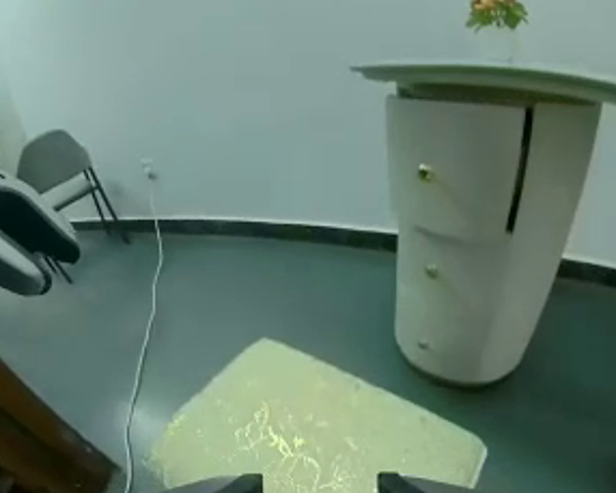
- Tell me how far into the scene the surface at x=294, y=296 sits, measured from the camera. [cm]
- ~121.4 centimetres
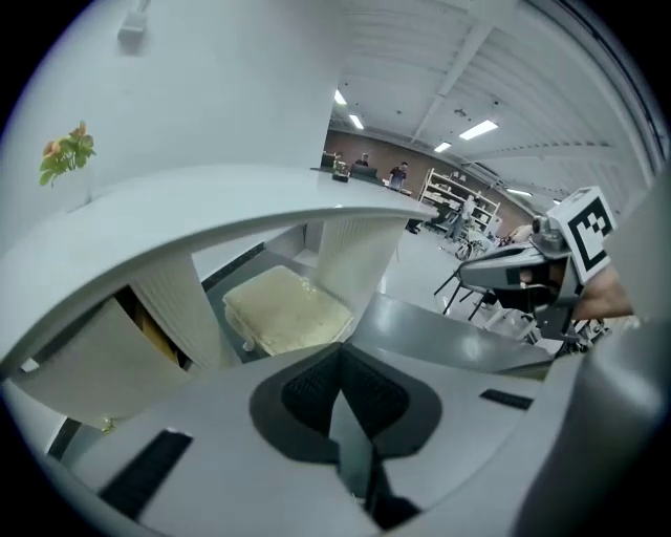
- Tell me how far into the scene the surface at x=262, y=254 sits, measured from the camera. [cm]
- ~121.4 centimetres
